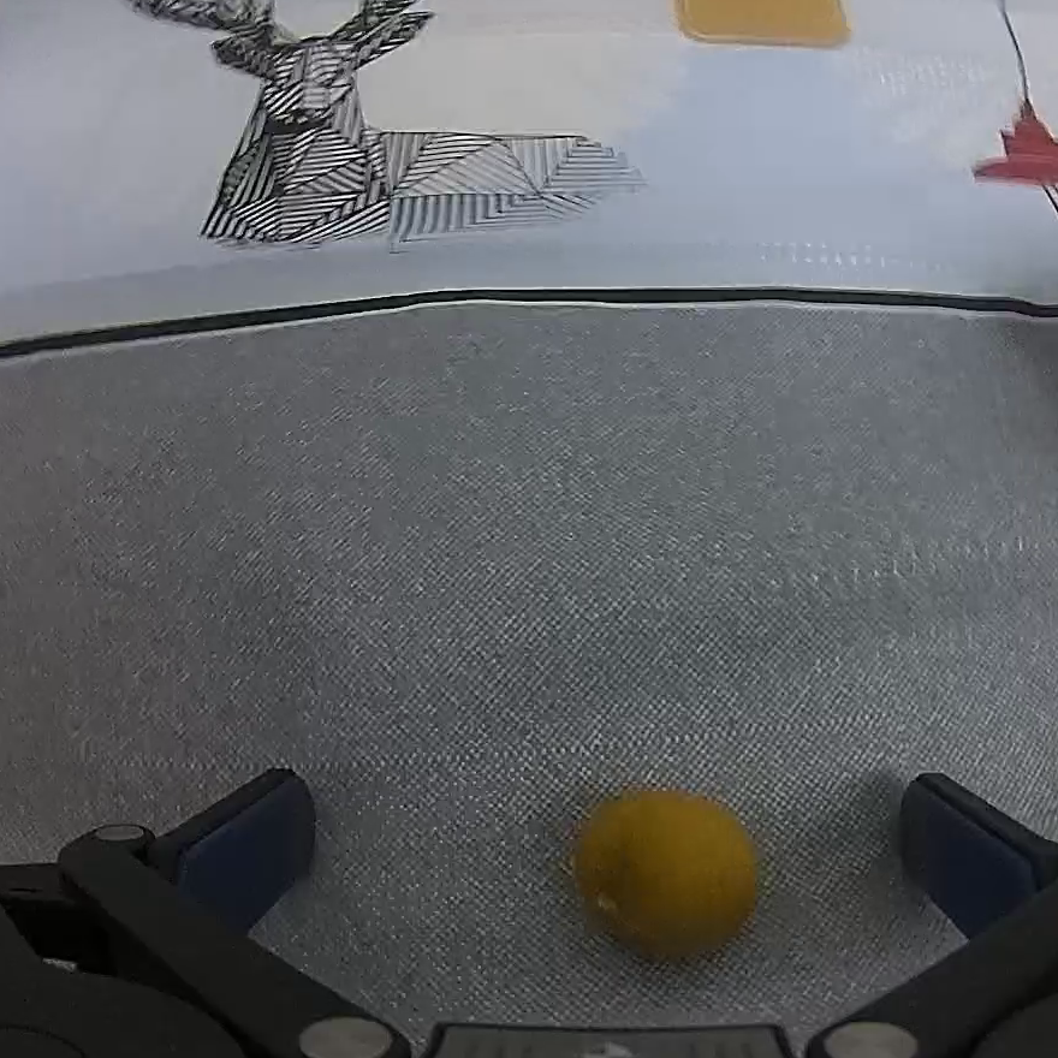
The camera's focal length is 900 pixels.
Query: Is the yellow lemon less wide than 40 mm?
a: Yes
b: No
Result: a
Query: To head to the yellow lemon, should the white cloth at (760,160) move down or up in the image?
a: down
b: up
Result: a
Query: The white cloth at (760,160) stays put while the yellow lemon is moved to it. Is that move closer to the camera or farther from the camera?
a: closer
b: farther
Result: b
